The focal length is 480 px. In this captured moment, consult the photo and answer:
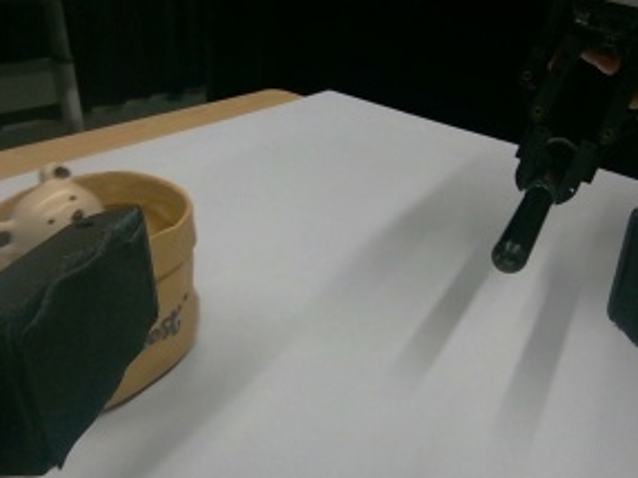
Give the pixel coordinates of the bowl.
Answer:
(163, 279)

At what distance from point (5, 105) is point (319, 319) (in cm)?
173.5

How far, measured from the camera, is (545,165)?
0.937 ft

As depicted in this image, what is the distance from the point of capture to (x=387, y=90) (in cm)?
110.0

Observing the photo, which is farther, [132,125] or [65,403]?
[132,125]

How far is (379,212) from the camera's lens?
394 mm

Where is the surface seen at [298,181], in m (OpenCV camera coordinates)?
(-0.017, -0.051, 0.429)

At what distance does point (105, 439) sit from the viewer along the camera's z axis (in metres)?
0.198

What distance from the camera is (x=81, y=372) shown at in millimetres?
72

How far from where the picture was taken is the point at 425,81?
1.016 metres

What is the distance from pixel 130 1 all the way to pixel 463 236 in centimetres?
216.9

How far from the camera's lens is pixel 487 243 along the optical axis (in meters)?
0.365

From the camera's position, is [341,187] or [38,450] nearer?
[38,450]

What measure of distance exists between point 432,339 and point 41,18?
1.884 metres

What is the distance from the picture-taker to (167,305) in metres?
0.208

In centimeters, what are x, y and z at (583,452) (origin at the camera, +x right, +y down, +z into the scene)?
(12.0, 9.7, 20.9)

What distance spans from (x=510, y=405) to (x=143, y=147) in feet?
1.247
